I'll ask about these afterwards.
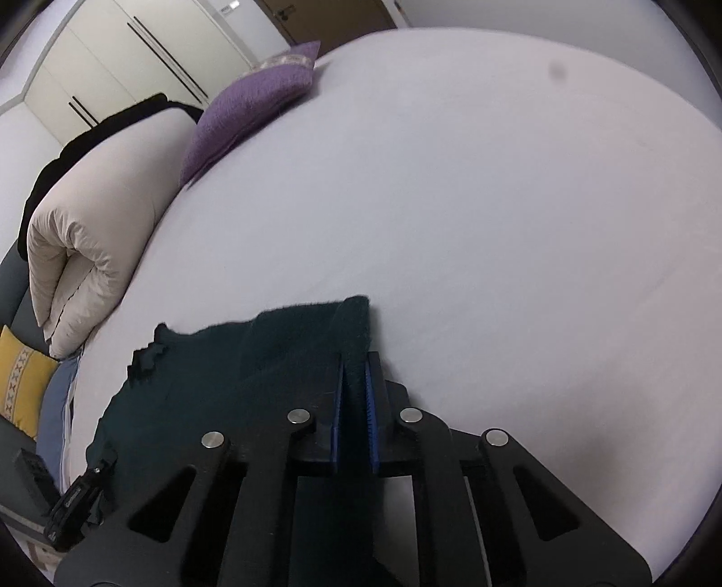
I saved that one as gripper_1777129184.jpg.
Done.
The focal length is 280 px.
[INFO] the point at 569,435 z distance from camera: 3.4 inches
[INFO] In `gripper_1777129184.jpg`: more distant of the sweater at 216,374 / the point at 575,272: The sweater at 216,374
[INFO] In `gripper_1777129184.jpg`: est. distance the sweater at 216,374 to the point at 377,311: 5.3 inches
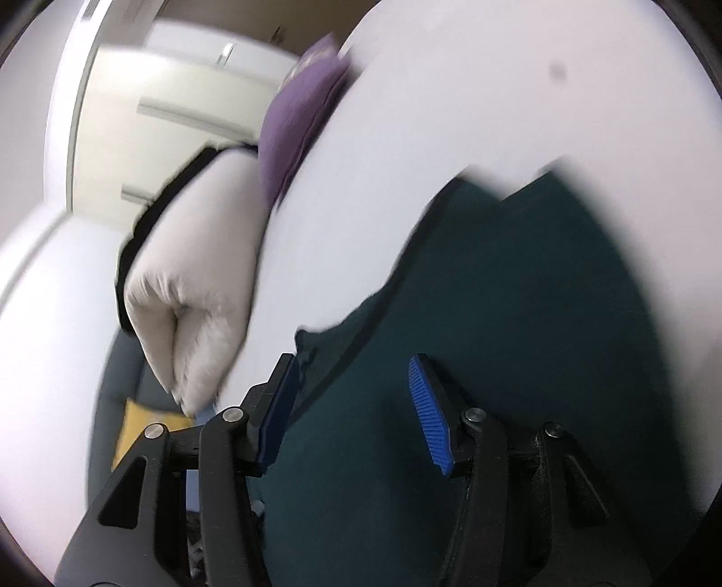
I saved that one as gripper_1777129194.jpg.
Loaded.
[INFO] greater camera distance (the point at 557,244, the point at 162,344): The point at 162,344
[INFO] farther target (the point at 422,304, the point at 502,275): The point at 422,304
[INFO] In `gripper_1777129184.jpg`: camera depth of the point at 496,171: 6.9 inches
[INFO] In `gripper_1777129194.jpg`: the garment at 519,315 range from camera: 4.3 inches
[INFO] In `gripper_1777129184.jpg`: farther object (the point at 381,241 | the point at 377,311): The point at 381,241
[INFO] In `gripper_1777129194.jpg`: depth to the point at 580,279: 3.5 inches
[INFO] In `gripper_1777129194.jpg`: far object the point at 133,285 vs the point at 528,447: The point at 133,285
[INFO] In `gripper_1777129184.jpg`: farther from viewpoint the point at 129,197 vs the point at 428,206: The point at 129,197
